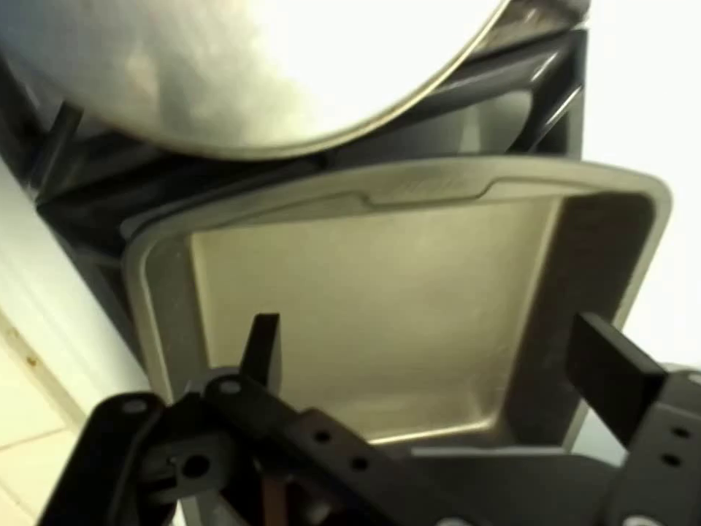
Q1. distance from camera to point (325, 460) (cm)? Digits only.
A1. 8.6

Q2. Give me the range from the camera to point (538, 439). Give it in cm. Digits only.
A2. 32.7

Q3. Point (677, 443): less than 5.3 centimetres from camera?
A3. no

Q4. Where along the depth axis is point (60, 261), counting from the camera (cm)? Digits only.
A4. 25.4

